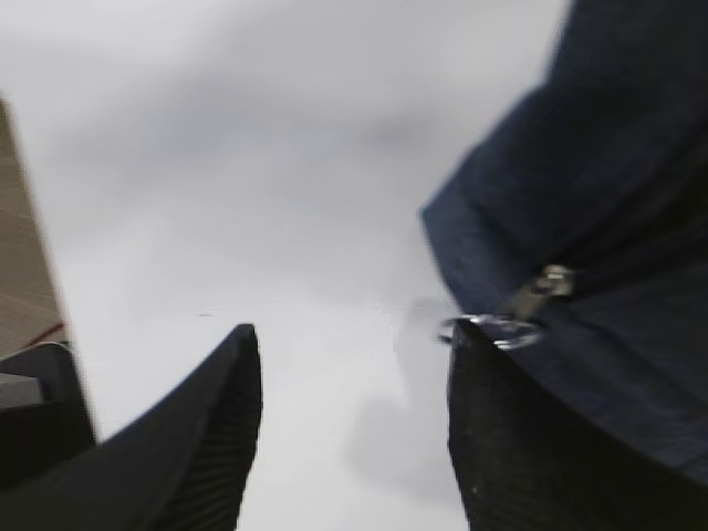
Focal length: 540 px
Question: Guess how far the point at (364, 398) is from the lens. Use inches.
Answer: 8.3 in

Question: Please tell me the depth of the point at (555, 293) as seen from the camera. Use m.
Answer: 0.128 m

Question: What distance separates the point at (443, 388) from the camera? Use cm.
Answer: 21.3 cm

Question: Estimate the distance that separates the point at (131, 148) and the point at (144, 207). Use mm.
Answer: 33 mm

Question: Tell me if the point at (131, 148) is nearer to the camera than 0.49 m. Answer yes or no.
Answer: yes

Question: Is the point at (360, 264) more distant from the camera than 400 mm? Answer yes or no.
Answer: no

